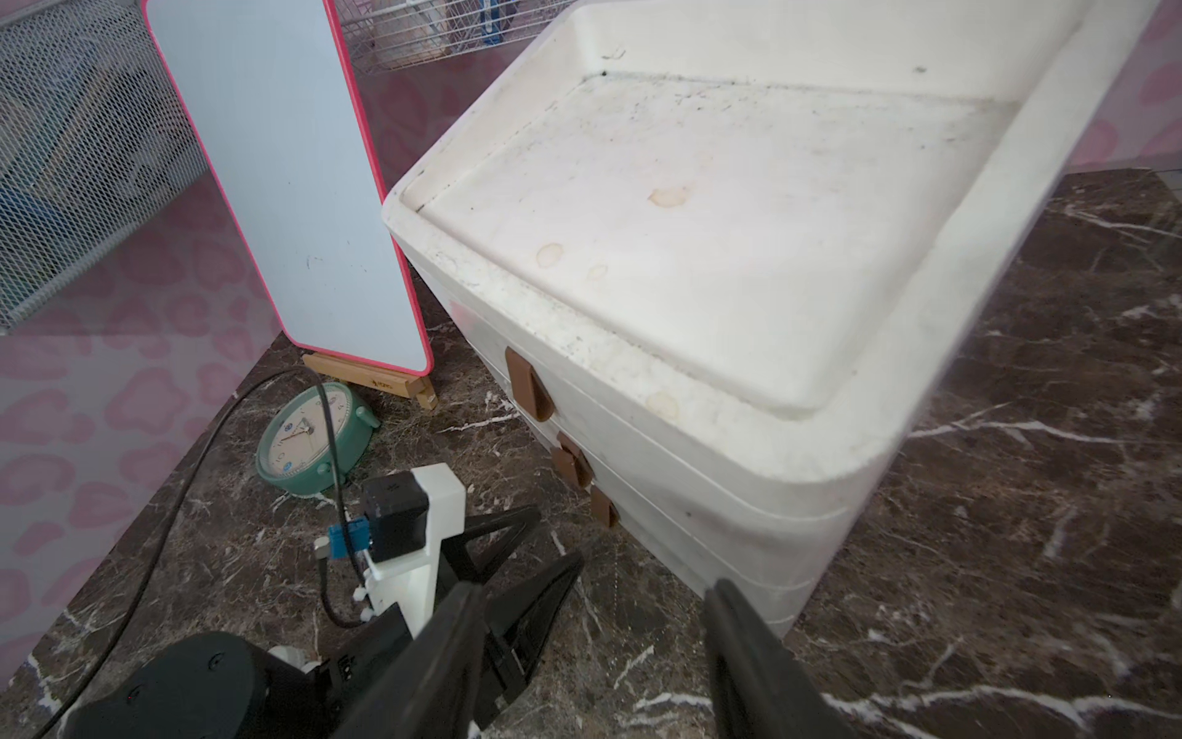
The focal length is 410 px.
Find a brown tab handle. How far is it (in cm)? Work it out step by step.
Location: (531, 396)
Edge pixels: (505, 353), (545, 420)
Span in the image = √((545 - 505)² + (420 - 353)²) = 78 px
Real span ≈ 3.7 cm
Distance = focal length · real span / span in the image = 410 · 3.7 / 78 = 19.4 cm
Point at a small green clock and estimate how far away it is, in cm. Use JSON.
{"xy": [293, 463], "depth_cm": 46.4}
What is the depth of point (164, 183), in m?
0.509
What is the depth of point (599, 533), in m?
0.354
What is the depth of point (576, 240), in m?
0.185
